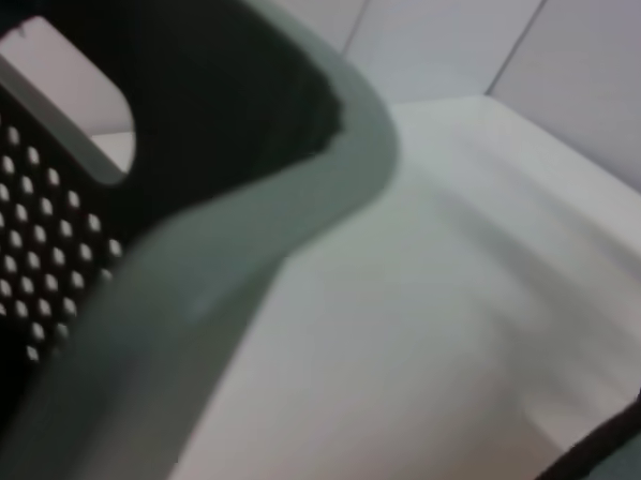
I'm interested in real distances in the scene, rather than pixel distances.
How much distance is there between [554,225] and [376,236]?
0.23 metres

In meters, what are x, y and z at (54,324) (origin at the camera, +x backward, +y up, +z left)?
(-0.192, -0.025, 0.078)

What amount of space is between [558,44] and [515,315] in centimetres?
49.1

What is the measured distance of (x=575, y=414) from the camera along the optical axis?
37.4 centimetres

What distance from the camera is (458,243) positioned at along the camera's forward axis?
0.48 metres

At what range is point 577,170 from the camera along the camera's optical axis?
751mm

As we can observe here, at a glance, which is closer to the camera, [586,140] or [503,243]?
[503,243]

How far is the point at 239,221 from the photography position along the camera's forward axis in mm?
66

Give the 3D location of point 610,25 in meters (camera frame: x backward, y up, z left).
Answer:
(-0.769, 0.249, -0.334)

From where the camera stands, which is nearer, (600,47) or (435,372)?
(435,372)

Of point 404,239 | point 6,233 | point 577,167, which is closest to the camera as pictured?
point 6,233

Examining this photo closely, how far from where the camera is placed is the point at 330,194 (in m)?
0.08

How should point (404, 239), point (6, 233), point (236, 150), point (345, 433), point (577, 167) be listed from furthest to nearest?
point (577, 167)
point (404, 239)
point (345, 433)
point (6, 233)
point (236, 150)

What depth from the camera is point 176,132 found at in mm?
142

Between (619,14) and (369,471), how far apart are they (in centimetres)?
68.1

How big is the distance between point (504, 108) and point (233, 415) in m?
0.67

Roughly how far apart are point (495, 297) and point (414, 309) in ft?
0.27

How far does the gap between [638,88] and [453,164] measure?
32.0cm

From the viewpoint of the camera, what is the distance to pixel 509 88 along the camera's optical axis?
844mm

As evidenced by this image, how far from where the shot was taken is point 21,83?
186 mm

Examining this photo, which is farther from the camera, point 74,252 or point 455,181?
point 455,181

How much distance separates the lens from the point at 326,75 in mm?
111

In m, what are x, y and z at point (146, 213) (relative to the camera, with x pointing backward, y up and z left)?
(-0.155, 0.006, 0.042)
